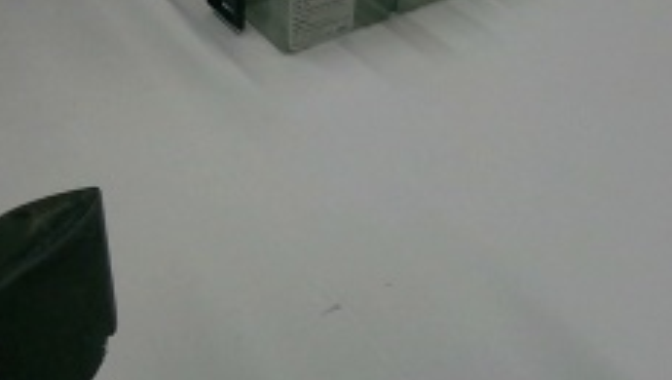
Which of these is closer to the viewer: point (442,74) or point (577,372)? point (577,372)
Relative to the camera, is point (208,261) nearer than point (24,19)? Yes or no? yes
how far away is point (284,62) from the camera in this shot 27.5 centimeters
need distance point (442,74) to point (577,372) 14.3 centimeters
How far does the camera sit from point (635,156)? 24.4 centimeters
Range to point (1,100)? 24.8 centimeters
